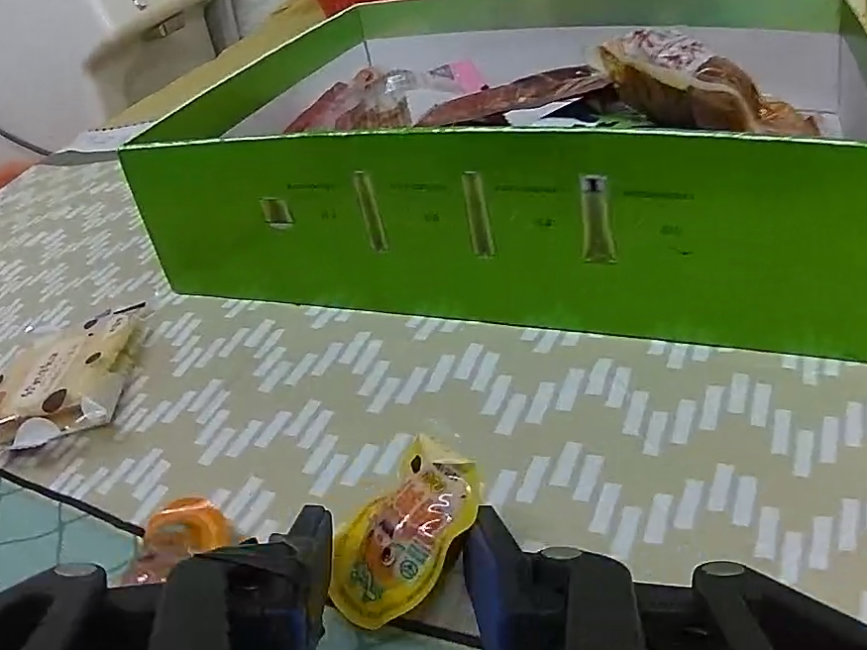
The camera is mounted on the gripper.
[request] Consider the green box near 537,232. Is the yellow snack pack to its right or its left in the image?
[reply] left
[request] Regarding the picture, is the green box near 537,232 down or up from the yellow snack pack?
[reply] up
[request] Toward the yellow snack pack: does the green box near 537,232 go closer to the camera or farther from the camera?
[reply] closer
